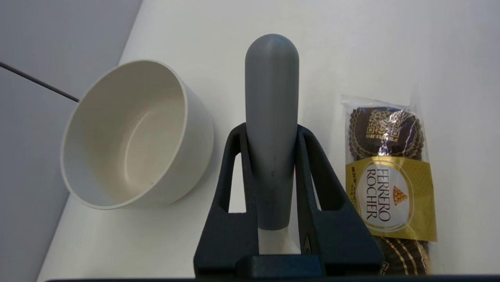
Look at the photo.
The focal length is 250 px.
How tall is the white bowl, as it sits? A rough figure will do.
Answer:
0.06 m
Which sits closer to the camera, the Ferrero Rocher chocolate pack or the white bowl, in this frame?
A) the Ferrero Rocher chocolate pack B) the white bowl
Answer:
A
